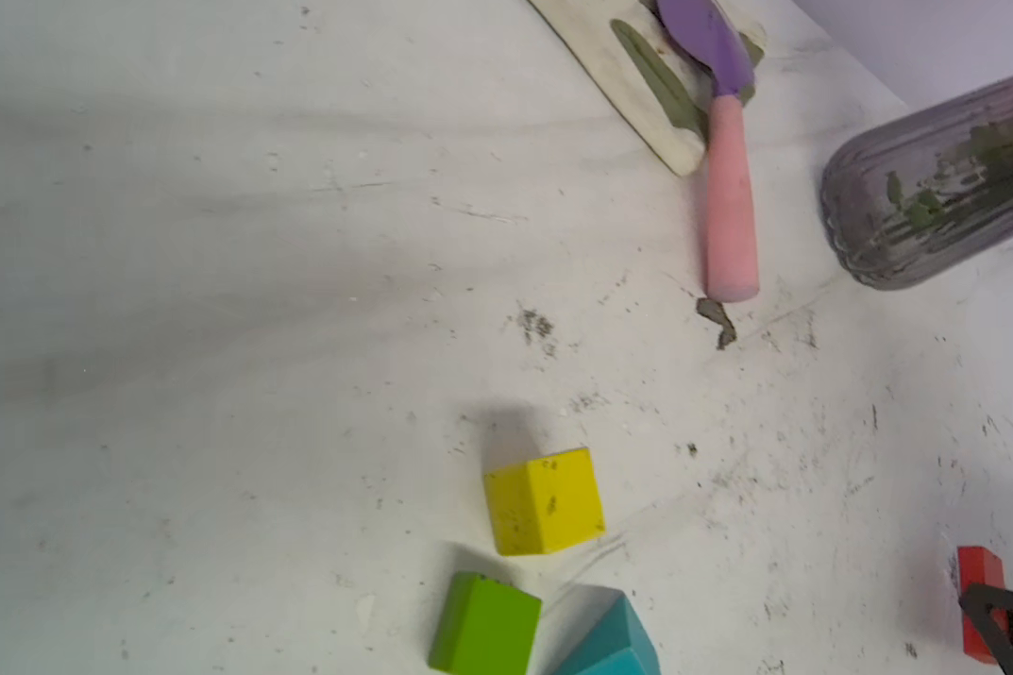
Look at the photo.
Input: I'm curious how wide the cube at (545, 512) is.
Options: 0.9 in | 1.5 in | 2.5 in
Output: 1.5 in
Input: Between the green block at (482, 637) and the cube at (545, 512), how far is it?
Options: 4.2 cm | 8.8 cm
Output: 4.2 cm
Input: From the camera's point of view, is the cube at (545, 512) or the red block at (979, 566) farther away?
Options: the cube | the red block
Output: the red block
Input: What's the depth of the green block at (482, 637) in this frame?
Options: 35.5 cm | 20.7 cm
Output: 20.7 cm
